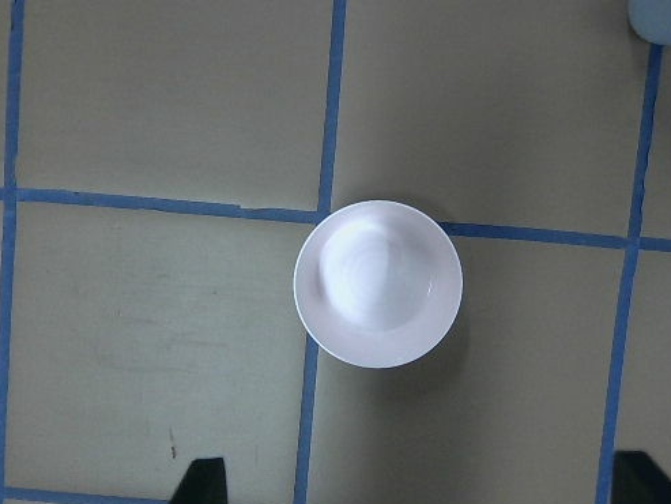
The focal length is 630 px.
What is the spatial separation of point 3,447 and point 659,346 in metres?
0.53

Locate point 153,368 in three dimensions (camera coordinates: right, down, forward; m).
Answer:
(-0.143, 0.091, 0.504)

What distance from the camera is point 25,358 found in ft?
1.66

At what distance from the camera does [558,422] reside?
0.49 meters

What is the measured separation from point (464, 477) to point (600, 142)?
0.28 meters

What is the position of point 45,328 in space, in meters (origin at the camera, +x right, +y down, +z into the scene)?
(-0.225, 0.060, 0.504)

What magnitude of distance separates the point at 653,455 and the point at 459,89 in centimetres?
32.9

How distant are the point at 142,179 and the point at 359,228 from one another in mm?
171

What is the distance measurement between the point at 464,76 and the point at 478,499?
1.091ft

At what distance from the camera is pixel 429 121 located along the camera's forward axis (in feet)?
1.56

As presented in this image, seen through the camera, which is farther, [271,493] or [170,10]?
[271,493]

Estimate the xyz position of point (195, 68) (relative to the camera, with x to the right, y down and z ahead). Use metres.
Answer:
(-0.106, -0.138, 0.479)

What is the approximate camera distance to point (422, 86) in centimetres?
47.2

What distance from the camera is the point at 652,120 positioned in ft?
1.53

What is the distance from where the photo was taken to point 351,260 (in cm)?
48.7

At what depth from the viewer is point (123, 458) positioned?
1.680 ft

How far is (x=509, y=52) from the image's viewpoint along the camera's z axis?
1.532ft

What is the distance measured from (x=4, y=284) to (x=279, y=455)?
0.828 ft

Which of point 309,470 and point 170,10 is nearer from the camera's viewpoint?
point 170,10

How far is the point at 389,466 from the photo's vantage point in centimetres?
50.3

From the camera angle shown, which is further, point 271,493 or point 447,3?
point 271,493
